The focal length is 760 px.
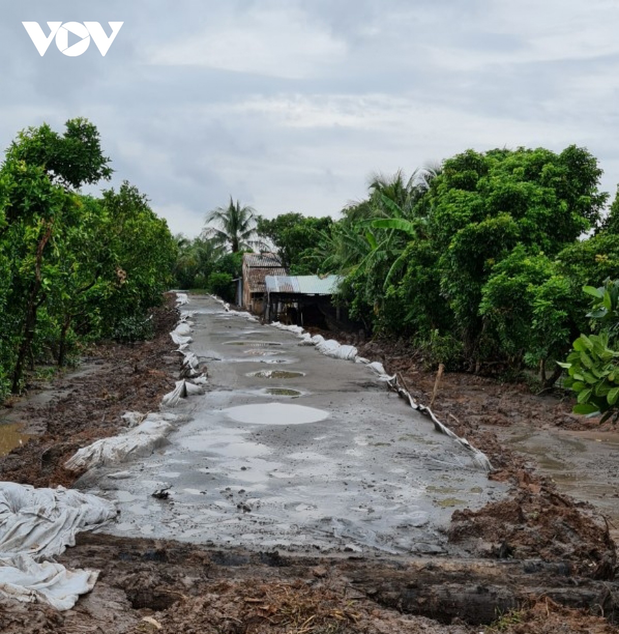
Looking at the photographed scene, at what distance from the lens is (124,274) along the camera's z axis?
24625 mm

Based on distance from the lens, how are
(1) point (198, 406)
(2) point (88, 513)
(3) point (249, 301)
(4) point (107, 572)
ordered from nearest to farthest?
(4) point (107, 572)
(2) point (88, 513)
(1) point (198, 406)
(3) point (249, 301)

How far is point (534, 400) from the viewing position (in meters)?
18.1

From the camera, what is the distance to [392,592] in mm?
6008

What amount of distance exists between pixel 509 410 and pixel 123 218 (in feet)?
62.8

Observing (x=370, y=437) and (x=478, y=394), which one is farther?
(x=478, y=394)

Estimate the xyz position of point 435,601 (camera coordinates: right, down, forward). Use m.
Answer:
(0.98, 2.21, 5.93)

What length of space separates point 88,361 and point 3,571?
2033 cm

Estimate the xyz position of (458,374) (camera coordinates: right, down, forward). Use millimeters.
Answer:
(4382, 1694, 22406)

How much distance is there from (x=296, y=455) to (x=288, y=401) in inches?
181

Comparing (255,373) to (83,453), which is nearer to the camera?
(83,453)

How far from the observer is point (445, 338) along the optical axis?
892 inches

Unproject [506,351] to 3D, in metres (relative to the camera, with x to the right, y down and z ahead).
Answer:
(5.35, 0.93, 20.69)

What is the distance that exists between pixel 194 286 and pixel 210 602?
73.7m

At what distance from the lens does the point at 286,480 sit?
9695 millimetres

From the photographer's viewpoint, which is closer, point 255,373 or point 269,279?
point 255,373

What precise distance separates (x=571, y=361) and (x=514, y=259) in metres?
13.0

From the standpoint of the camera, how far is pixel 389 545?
24.5ft

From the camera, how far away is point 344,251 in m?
32.8

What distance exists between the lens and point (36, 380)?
19.0 m

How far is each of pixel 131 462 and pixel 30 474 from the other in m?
1.30

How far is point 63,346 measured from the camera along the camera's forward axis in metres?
22.5

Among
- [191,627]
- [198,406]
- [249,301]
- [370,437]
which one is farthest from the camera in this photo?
[249,301]
